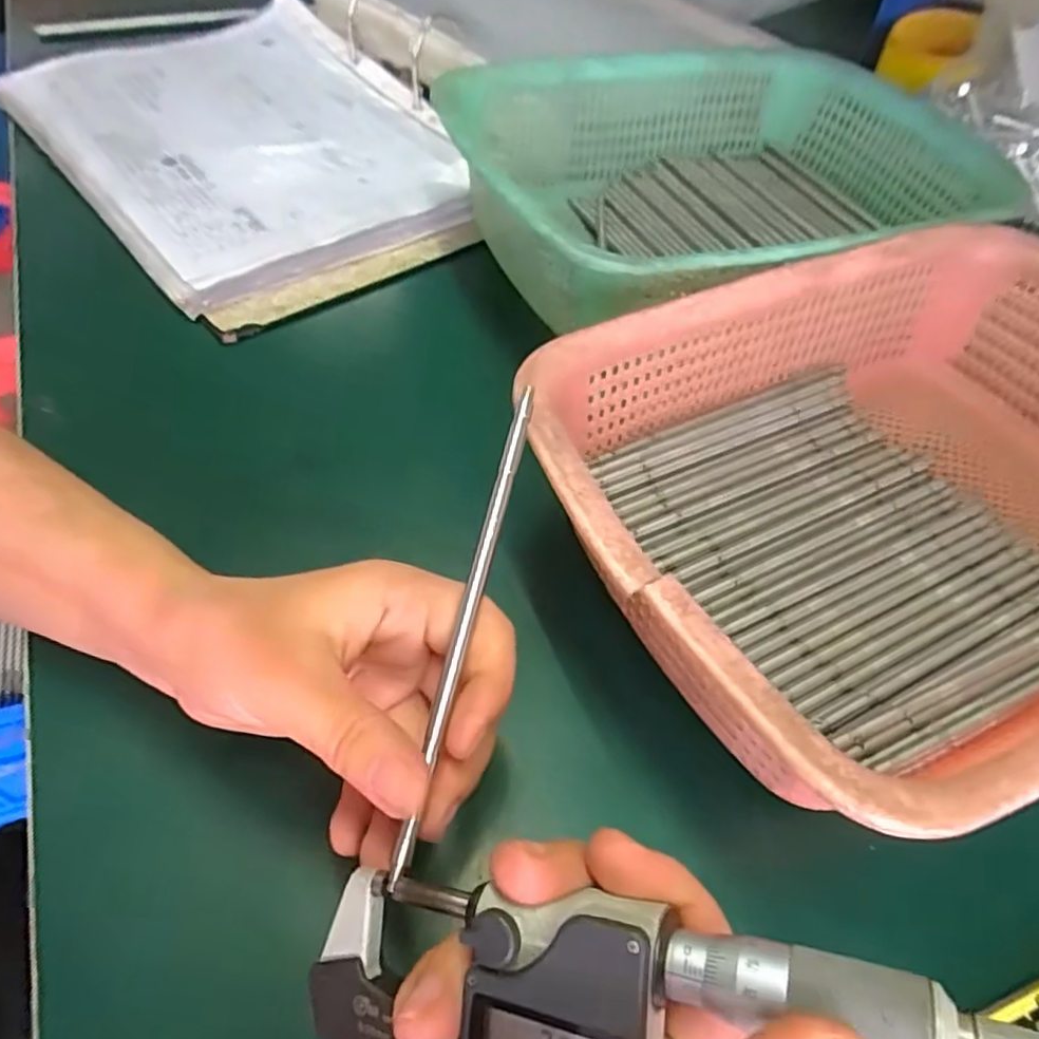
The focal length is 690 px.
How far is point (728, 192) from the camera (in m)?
0.361
